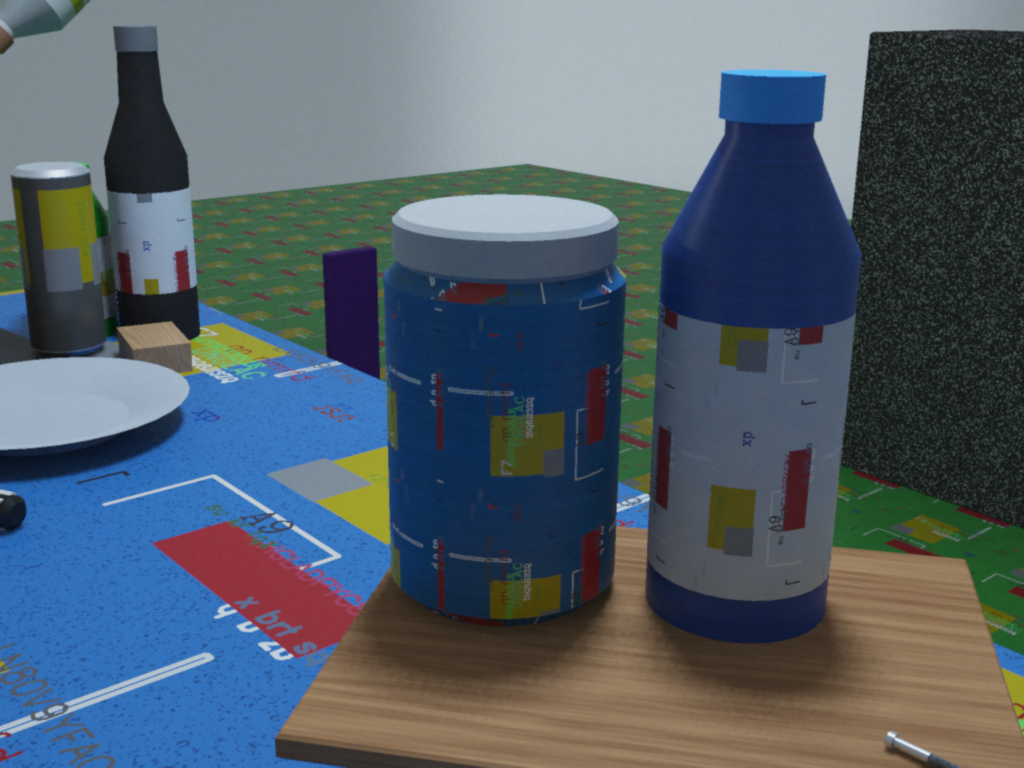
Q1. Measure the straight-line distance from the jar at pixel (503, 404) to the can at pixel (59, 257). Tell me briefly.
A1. The distance is about 59.5 cm.

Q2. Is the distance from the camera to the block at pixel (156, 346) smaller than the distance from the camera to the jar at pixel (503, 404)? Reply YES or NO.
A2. NO

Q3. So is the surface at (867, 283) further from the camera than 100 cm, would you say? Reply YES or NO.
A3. YES

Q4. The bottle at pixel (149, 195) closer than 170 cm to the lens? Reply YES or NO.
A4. YES

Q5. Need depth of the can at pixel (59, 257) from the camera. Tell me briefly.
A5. Looks like 85.0 cm.

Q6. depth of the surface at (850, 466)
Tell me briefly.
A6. It's about 260.6 cm away.

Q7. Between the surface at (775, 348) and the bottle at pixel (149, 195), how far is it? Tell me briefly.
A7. Roughly 64.4 cm in a straight line.

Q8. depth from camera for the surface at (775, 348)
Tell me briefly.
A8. It's about 34.7 cm away.

